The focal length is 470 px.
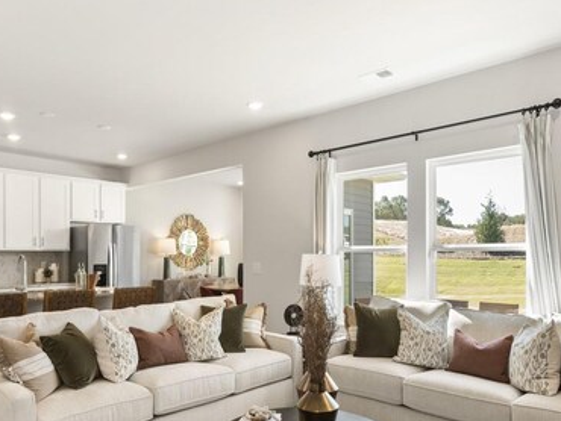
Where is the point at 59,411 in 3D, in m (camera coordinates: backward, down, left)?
(-2.41, 1.09, 1.20)

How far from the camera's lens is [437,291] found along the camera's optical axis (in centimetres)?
428

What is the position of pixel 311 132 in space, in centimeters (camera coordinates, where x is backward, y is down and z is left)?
(-530, -83, -33)

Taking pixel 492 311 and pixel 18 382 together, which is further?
pixel 492 311

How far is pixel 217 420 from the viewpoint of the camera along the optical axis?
10.4ft

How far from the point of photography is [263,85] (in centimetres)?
436

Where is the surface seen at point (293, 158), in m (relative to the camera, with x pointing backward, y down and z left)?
(-5.43, -0.56, -0.14)

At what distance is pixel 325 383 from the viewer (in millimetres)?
2190

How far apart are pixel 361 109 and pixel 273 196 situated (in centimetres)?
139

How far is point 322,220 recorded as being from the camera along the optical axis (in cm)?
494

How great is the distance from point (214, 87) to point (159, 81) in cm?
48

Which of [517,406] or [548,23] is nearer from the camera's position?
[517,406]

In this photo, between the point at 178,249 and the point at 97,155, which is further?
the point at 178,249

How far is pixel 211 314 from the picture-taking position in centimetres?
370

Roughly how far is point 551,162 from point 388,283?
5.90 feet

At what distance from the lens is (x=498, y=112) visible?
3.95 m

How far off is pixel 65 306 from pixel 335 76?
3.25 meters

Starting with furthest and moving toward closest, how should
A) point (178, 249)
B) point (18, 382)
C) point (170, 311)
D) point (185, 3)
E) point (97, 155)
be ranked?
1. point (178, 249)
2. point (97, 155)
3. point (170, 311)
4. point (185, 3)
5. point (18, 382)

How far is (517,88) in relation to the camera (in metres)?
3.89

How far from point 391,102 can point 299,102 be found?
89 centimetres

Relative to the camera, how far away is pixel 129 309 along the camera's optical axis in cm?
351

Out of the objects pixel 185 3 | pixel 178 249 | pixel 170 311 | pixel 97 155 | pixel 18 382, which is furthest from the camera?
pixel 178 249

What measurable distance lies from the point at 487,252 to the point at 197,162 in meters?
4.02
